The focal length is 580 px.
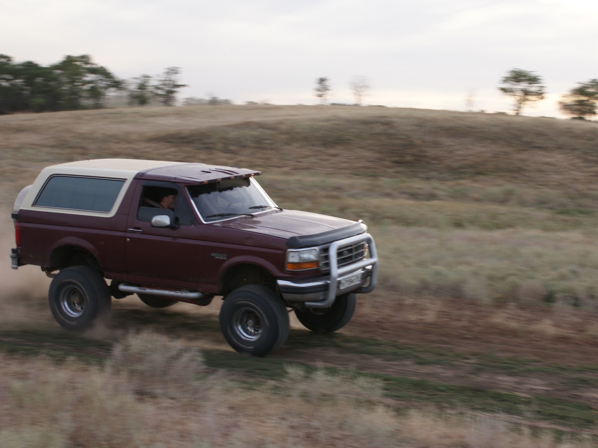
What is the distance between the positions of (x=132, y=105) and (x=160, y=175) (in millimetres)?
45878

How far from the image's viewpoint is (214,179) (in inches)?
283

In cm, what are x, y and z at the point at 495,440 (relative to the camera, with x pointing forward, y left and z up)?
(425, -145, -161)

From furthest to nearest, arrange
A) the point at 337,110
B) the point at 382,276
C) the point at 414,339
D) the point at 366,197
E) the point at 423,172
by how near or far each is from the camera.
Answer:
the point at 337,110 > the point at 423,172 > the point at 366,197 > the point at 382,276 > the point at 414,339

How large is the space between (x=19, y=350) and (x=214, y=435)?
11.8 ft

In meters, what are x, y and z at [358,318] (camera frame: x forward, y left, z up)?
(8.68, -0.89, -1.42)

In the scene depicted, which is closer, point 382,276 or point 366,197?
point 382,276

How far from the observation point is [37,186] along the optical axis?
312 inches

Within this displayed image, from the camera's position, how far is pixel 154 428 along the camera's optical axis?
4430 millimetres

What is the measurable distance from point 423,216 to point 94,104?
37.2 metres

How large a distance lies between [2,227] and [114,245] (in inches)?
306

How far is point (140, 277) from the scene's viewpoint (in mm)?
7270

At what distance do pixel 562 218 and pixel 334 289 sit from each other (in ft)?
44.0

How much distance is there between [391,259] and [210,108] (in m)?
28.5

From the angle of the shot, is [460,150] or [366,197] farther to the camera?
[460,150]

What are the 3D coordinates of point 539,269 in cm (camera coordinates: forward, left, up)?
(1084, -454, -85)

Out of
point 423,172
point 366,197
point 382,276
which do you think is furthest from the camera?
point 423,172

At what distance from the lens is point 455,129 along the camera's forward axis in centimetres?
2812

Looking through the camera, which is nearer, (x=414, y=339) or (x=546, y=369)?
(x=546, y=369)

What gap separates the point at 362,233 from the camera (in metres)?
7.23

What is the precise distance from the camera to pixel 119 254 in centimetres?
729

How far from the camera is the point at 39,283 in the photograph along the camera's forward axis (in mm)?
10023

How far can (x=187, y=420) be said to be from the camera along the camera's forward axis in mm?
4605
